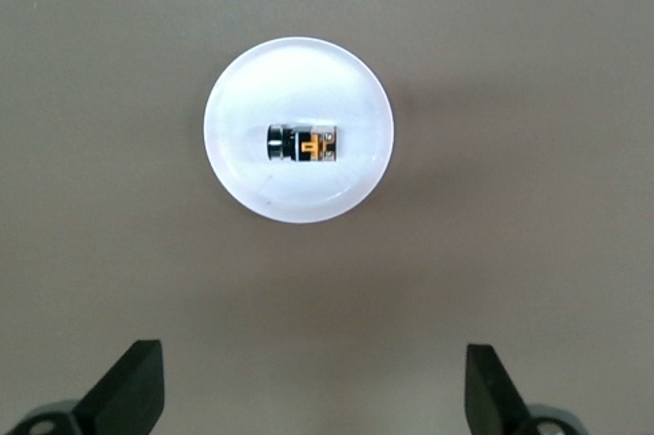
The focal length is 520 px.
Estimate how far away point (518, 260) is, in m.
0.569
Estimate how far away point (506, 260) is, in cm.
56.8
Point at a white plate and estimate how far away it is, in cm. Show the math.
Position in the image: (288, 80)
Edge pixels: (204, 130), (393, 130)
Span in the image = 393 − 204 = 189 px
Real span ≈ 18.4 cm
Distance = focal length × real span ÷ span in the image = 520 × 18.4 ÷ 189 = 50.6 cm
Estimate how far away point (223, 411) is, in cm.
60.1
